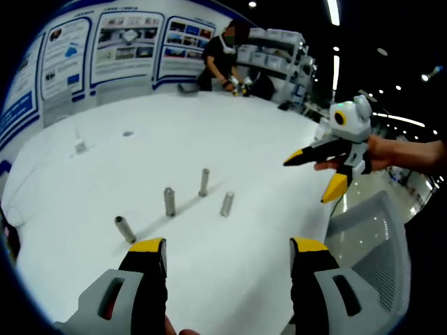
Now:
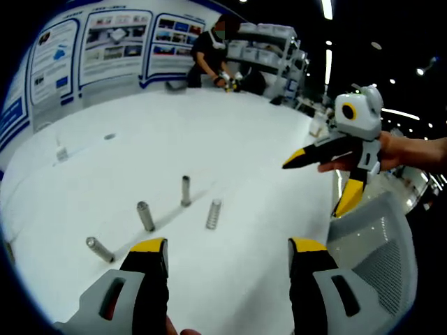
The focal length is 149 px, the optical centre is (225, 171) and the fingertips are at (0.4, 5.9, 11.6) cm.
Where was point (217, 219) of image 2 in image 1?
[229, 209]
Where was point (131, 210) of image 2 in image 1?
[153, 198]
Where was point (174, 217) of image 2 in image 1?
[192, 206]
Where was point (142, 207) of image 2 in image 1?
[168, 192]
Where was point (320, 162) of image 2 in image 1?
[316, 161]
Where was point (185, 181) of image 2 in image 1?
[204, 174]
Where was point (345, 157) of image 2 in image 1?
[339, 158]
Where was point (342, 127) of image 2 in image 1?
[335, 131]
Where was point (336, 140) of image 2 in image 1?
[330, 143]
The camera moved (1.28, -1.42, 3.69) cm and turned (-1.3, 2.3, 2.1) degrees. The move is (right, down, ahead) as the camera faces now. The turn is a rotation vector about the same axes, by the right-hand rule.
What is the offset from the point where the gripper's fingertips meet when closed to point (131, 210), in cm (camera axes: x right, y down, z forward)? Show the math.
In image 1: (153, 198)
Lens distortion: too large to triangulate
Estimated depth ≈ 19.7 cm
Right of the camera ≈ -15.0 cm
Down from the camera ≈ 6.3 cm
From the fingertips = (right, down, depth) − fingertips = (-15.0, 6.3, 19.7) − (0.4, 5.9, 11.6) = (-15.4, 0.4, 8.1) cm
If I closed now, would that point be between the fingertips? no
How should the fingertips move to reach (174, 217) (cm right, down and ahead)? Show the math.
In image 1: (192, 206)
Lens distortion: too large to triangulate
Estimated depth ≈ 21.0 cm
Right of the camera ≈ -7.8 cm
Down from the camera ≈ 7.1 cm
From the fingertips = (right, down, depth) − fingertips = (-7.8, 7.1, 21.0) − (0.4, 5.9, 11.6) = (-8.2, 1.2, 9.4) cm
If I closed now, would that point be between the fingertips? no
